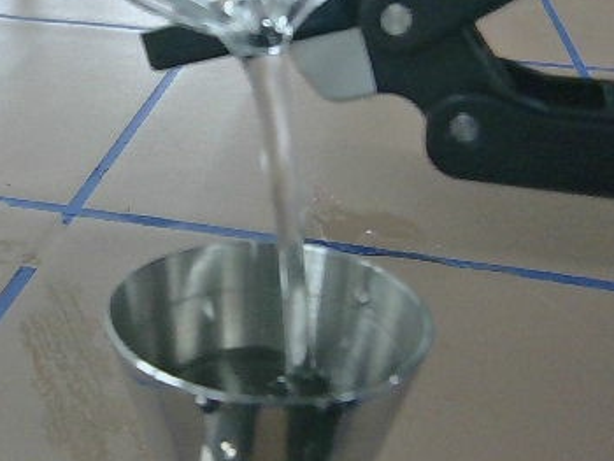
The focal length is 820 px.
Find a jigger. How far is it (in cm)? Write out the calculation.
Pixel: (265, 458)
Edges: (137, 409), (397, 409)
Size in the image = 397 - 137 = 260 px
True size ~ 5.2 cm
Depth = focal length * true size / size in the image = 820 * 5.2 / 260 = 16.4 cm
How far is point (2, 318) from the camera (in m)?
0.459
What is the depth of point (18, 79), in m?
0.782
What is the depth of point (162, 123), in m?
0.696
